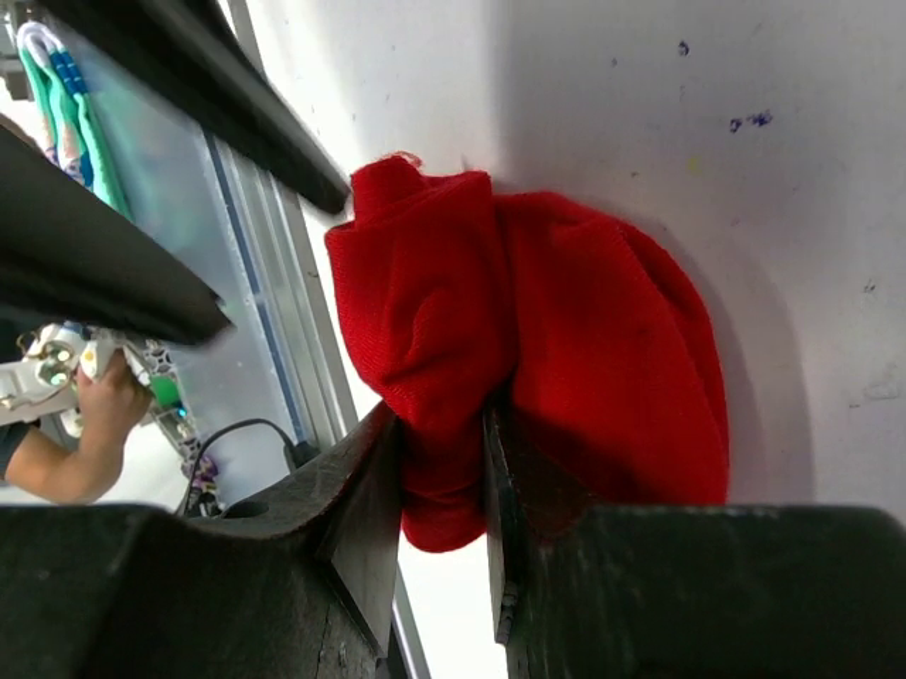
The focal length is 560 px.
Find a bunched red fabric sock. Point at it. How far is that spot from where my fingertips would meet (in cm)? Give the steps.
Where the fingertips would meet: at (444, 405), depth: about 14.9 cm
Bunched red fabric sock: at (595, 367), depth: about 10.5 cm
Ahead = object depth - fingertip depth = 10.5 - 14.9 = -4.4 cm
Right of the fingertips: about 3.0 cm
Down from the fingertips: about -1.3 cm
Distance = sqrt(ahead^2 + right^2 + down^2) = sqrt((-4.4)^2 + 3.0^2 + (-1.3)^2) = 5.5 cm
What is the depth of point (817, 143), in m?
0.077
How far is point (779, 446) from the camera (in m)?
0.096
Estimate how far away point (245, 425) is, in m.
0.439
